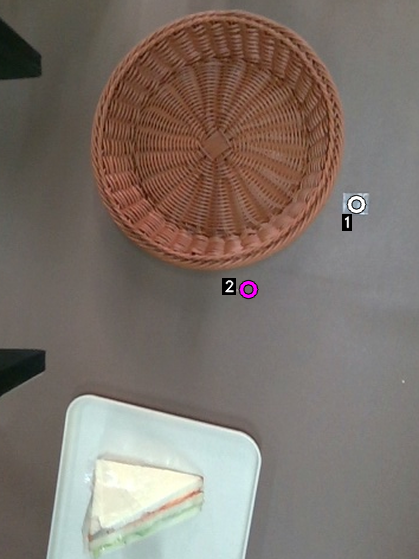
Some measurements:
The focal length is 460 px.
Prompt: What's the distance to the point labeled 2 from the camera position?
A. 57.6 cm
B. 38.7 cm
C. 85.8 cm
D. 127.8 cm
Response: A

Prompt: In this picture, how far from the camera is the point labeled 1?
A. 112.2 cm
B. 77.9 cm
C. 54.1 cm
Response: C

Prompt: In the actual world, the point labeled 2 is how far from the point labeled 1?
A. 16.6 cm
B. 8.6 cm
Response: A

